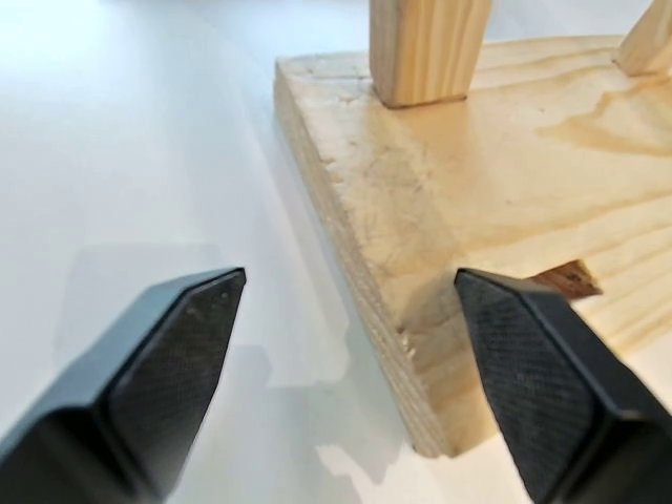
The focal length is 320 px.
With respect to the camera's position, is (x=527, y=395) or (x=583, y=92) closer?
(x=527, y=395)

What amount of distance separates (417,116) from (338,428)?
125 mm

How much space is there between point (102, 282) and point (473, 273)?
0.129m

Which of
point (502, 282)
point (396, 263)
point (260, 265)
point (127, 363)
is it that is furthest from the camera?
point (260, 265)

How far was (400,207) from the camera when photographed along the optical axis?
4.43 inches

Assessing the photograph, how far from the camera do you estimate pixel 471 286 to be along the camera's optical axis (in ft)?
0.294

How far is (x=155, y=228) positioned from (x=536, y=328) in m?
0.135

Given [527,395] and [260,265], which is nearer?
[527,395]

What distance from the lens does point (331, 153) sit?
4.67 inches

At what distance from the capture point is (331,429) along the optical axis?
11.0 cm

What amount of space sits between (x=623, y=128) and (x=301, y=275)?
0.542 feet

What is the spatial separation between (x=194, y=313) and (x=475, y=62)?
0.145m

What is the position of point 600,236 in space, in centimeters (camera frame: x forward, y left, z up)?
(11.7, -9.5, 1.1)

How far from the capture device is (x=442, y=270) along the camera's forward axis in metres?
0.104

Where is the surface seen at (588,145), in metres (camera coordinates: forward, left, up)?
(0.139, -0.108, 0.053)

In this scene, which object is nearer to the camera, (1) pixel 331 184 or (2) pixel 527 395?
(2) pixel 527 395

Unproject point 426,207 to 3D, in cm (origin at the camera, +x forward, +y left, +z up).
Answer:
(11.4, -3.1, 2.1)

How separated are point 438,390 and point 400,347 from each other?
16mm

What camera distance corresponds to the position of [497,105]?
143 millimetres

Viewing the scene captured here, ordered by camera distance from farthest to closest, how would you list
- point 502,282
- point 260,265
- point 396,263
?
point 260,265 > point 396,263 > point 502,282

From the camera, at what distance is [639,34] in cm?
16.2

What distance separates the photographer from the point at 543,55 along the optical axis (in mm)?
164

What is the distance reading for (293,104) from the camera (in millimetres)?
131
